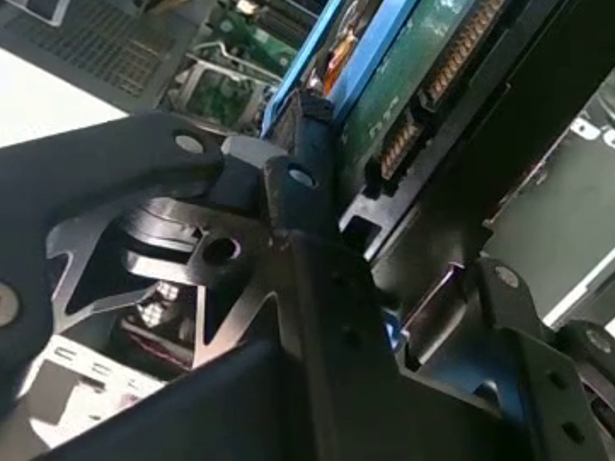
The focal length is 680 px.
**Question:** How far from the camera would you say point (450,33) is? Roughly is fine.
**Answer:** About 12 cm from the camera.

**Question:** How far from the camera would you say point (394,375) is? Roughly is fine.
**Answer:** About 8 cm from the camera.

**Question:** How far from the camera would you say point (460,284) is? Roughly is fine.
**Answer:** About 12 cm from the camera.

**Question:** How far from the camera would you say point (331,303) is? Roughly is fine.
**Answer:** About 9 cm from the camera.

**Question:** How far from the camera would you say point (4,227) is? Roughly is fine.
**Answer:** About 8 cm from the camera.

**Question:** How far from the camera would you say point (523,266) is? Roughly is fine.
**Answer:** About 44 cm from the camera.

